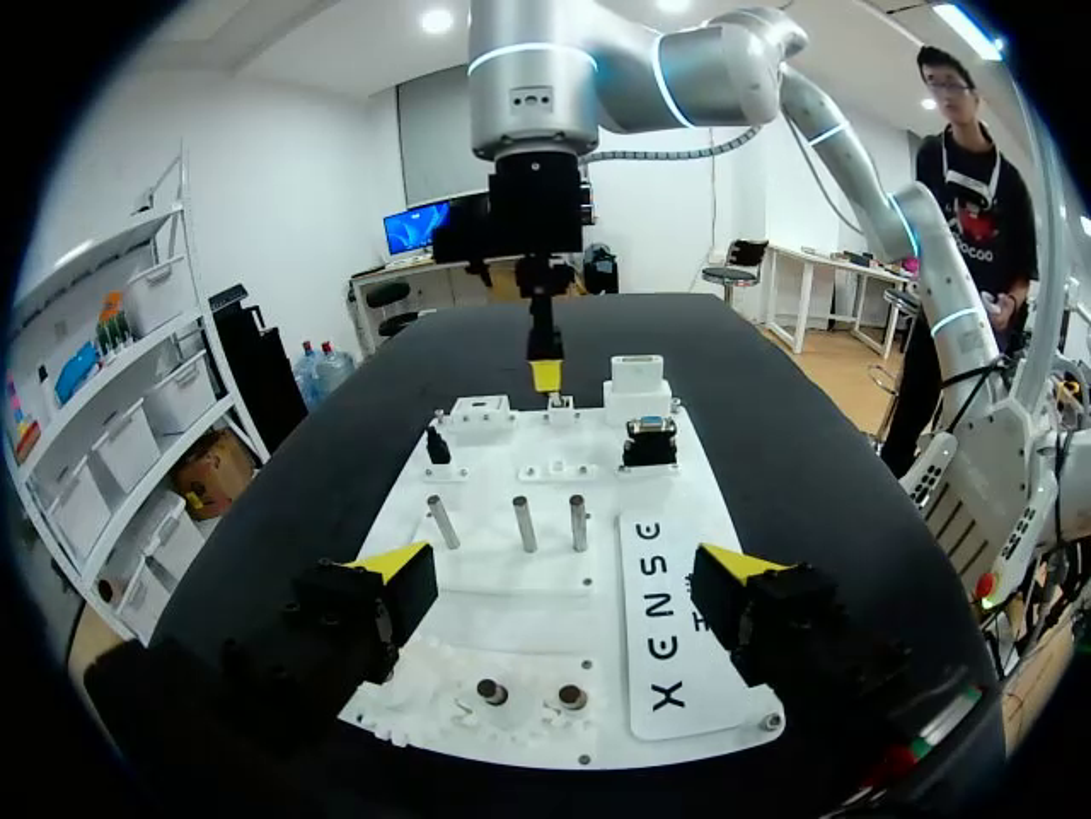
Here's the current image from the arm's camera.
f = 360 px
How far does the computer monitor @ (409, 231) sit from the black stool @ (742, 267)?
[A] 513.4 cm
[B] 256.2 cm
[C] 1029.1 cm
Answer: B
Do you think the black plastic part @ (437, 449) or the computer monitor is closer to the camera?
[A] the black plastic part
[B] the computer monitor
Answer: A
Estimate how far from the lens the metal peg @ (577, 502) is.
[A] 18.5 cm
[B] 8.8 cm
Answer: A
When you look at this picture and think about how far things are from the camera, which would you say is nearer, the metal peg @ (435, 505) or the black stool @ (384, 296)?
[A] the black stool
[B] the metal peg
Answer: B
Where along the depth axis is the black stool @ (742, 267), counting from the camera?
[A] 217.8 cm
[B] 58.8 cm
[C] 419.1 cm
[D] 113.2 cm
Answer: A
